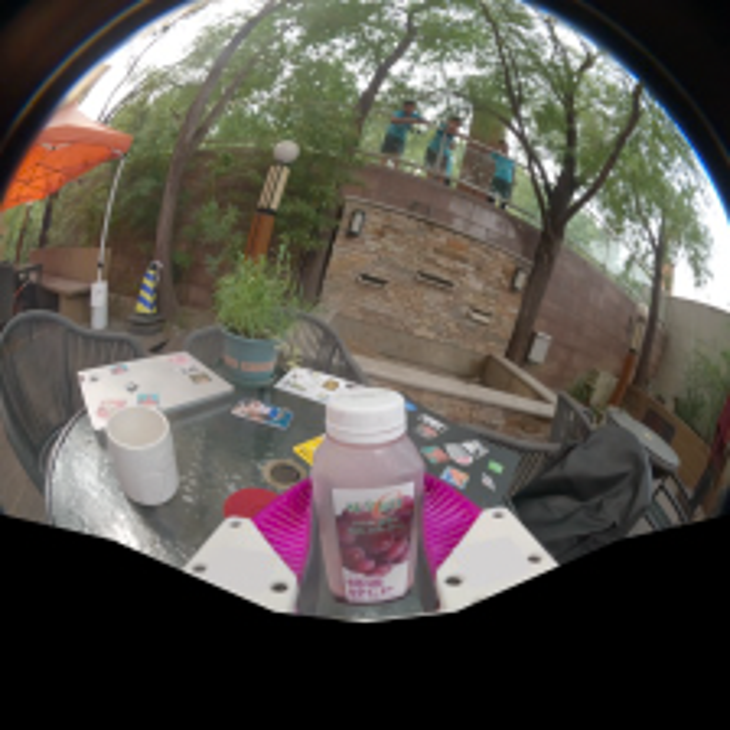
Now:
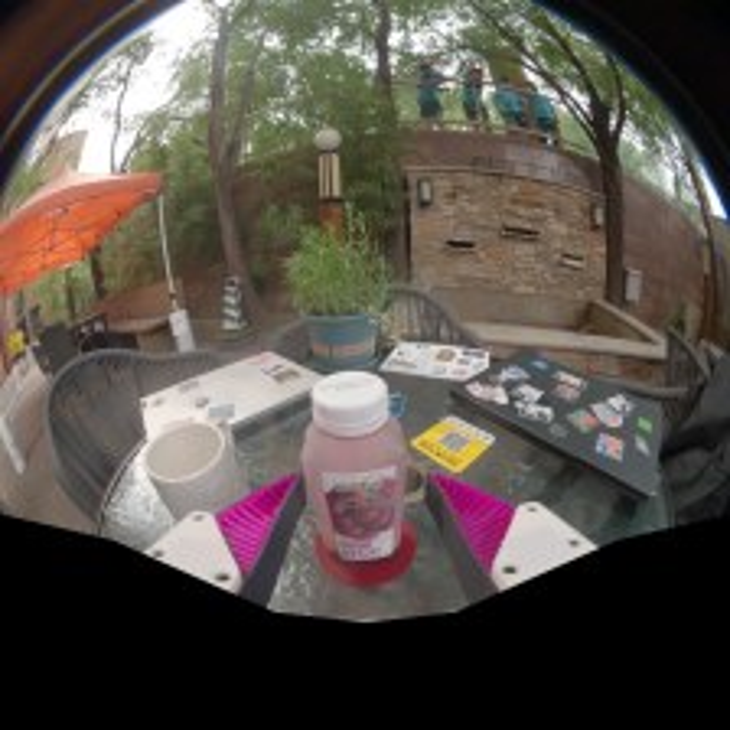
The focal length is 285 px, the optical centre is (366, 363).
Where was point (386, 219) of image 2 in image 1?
[310, 241]
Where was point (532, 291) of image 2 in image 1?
[432, 336]
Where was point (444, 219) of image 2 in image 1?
[365, 253]
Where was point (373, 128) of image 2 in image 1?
[332, 151]
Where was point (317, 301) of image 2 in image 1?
[237, 322]
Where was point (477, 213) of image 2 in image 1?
[398, 254]
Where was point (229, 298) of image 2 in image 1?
[148, 281]
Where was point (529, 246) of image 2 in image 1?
[440, 294]
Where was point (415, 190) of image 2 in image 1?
[347, 220]
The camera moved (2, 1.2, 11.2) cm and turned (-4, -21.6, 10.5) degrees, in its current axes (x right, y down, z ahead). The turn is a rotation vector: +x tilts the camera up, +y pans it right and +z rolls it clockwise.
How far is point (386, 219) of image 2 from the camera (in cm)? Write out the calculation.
Match in image 1: (310, 241)
Lens distortion: too large to triangulate
Depth by eye ~ 256.0 cm
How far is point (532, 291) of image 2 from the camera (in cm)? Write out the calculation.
Match in image 1: (432, 336)
Lens distortion: too large to triangulate
Depth by eye ~ 276.3 cm
